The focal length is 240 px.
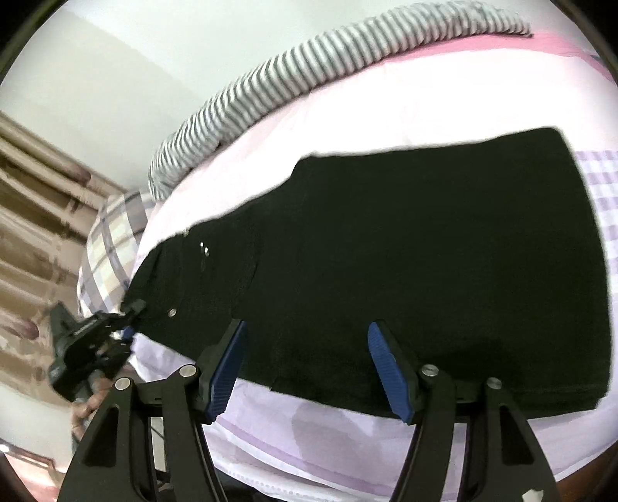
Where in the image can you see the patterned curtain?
[35,216]

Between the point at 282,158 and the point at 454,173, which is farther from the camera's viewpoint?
the point at 282,158

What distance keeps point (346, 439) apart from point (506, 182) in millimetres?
225

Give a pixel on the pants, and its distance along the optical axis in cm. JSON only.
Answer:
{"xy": [386, 251], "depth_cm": 16.8}

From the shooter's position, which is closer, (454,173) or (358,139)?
(454,173)

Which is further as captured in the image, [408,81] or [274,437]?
[408,81]

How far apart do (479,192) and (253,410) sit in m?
0.26

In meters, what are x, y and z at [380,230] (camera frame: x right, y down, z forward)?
(0.055, -0.024, 0.177)

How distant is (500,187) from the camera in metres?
0.13

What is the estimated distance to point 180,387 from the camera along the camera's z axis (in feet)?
0.21

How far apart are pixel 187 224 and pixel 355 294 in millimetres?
367

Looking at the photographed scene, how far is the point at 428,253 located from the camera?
150 millimetres

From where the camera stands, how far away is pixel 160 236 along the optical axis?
1.594 feet

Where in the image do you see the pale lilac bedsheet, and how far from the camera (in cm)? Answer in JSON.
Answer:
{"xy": [309, 436], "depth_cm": 14.5}

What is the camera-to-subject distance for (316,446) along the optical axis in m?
0.14

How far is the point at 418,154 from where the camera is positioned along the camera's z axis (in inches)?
7.17

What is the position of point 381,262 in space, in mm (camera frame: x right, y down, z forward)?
(53, 0, 168)

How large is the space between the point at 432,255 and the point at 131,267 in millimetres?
760

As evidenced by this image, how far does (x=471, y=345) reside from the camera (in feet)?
0.37

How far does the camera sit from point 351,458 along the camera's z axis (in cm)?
12.3
